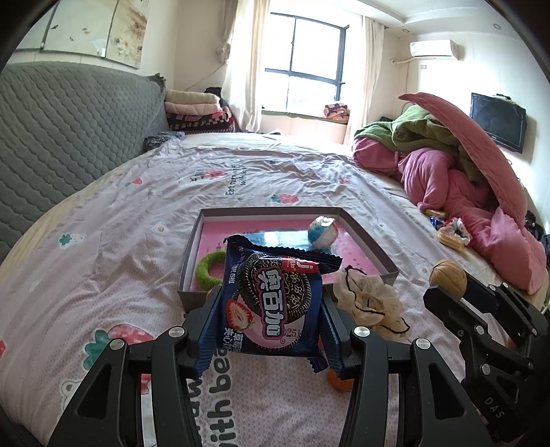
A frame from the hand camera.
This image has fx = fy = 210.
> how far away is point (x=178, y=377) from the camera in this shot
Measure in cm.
About 5.3 centimeters.
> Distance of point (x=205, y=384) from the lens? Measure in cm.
About 16.1 centimeters.
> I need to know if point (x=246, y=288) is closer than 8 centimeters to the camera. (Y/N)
N.
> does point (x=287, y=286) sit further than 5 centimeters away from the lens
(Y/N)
Y.
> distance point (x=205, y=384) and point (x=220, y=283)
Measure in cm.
About 12.1 centimeters.
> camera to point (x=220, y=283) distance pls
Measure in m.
About 0.247 meters.
